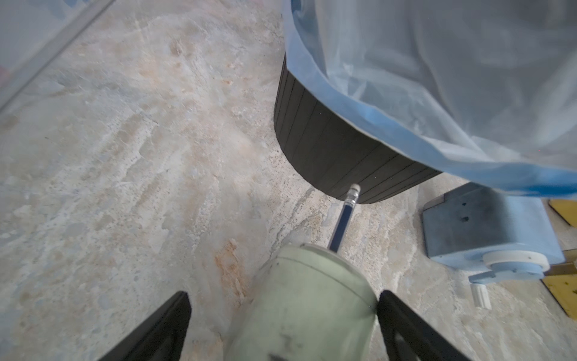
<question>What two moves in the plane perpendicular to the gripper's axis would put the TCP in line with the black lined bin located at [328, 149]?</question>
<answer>right 36 millimetres and up 36 millimetres</answer>
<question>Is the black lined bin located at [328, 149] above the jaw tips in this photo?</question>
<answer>yes</answer>
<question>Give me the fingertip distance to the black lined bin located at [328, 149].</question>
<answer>110 millimetres</answer>
